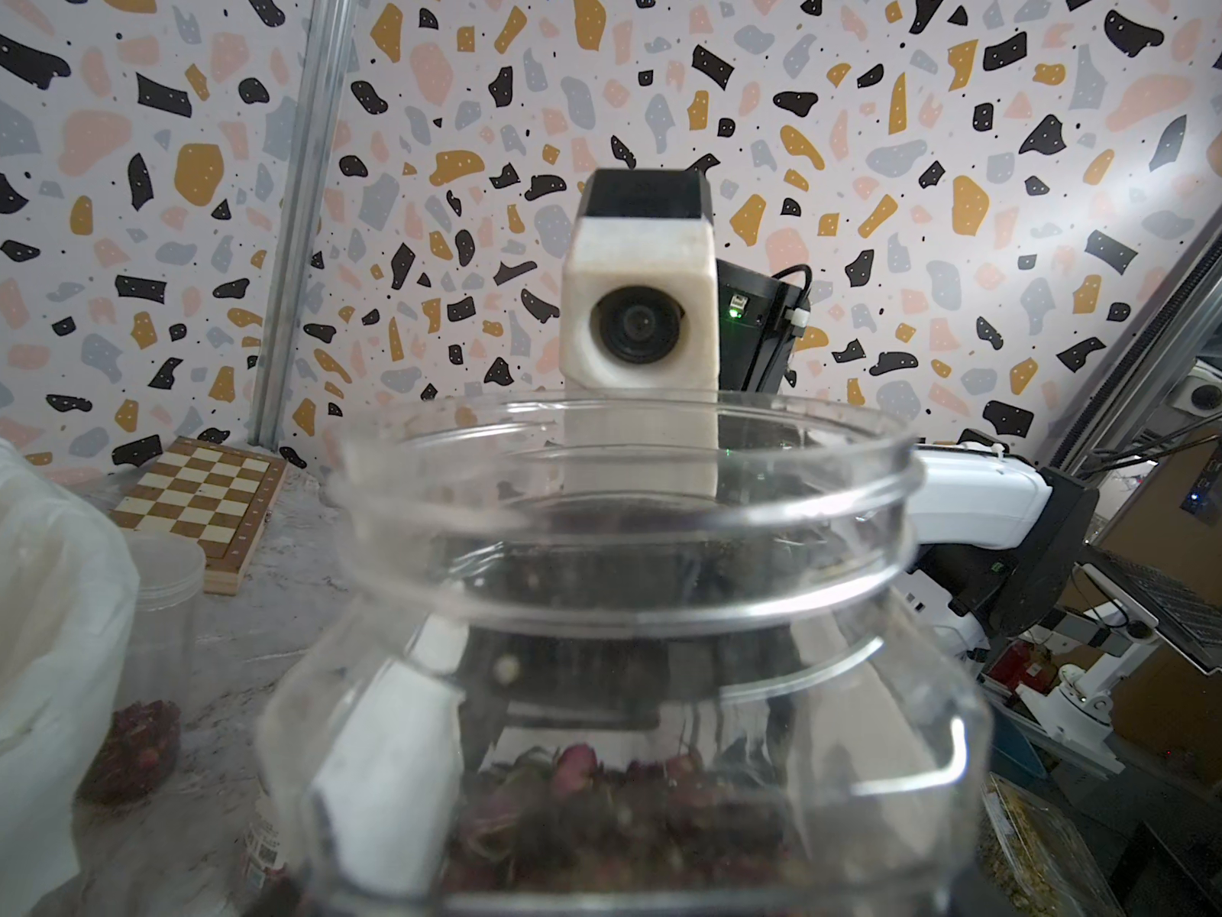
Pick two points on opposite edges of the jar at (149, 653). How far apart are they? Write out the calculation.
Actual span ≈ 17.5 cm
Opposite edges: (123, 802), (171, 534)
Apparent span = sqrt((171 - 123)^2 + (802 - 534)^2) = 272 px
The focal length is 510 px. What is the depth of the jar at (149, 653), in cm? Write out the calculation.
Distance from the camera = focal length * actual span / apparent span = 510 * 17.5 / 272 = 32.8 cm
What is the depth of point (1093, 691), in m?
0.937
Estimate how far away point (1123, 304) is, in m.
0.598
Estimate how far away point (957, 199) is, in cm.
60.5
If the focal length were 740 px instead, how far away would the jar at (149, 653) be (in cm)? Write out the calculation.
Distance from the camera = focal length * actual span / apparent span = 740 * 17.5 / 272 = 47.6 cm
